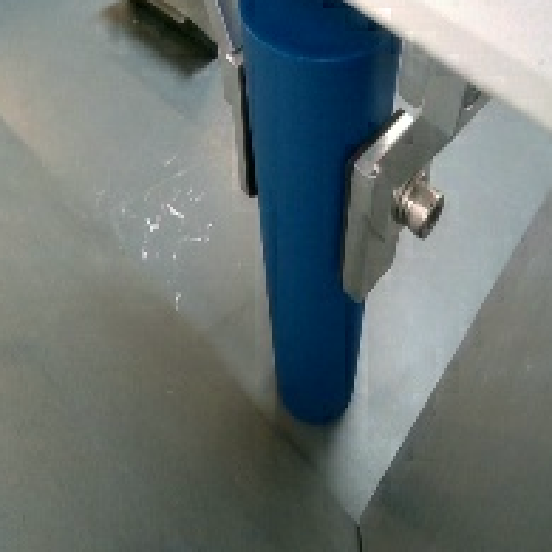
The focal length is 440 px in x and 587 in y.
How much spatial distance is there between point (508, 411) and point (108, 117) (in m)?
0.301

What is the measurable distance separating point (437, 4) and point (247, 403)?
0.538 feet

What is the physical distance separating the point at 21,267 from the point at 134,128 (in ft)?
0.496

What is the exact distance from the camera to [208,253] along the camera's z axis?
10.54 inches

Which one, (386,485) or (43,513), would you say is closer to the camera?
(43,513)

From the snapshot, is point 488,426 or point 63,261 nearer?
point 488,426

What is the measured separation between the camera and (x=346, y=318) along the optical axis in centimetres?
16.2

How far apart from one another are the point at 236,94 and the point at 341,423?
0.132m

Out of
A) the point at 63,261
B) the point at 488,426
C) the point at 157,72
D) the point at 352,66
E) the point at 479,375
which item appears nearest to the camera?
the point at 352,66

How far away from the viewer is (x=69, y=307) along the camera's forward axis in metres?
0.193

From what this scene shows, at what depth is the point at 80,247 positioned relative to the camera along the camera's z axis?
23.8cm

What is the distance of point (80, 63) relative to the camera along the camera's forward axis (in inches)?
14.53

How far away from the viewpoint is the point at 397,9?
74 mm

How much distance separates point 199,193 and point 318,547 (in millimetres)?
187

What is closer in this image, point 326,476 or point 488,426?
point 488,426

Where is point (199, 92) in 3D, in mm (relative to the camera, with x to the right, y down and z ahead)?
(-58, -104, 342)

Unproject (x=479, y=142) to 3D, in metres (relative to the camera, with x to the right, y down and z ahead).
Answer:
(0.139, -0.068, 0.297)

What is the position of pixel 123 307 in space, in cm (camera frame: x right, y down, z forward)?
(-7.3, 1.1, 21.4)

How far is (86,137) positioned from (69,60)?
3.20 inches

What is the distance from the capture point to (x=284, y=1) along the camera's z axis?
10.6 cm

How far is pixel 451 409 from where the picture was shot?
0.621 ft

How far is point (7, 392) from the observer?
14.3 cm

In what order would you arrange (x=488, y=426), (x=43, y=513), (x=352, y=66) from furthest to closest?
(x=488, y=426) → (x=43, y=513) → (x=352, y=66)
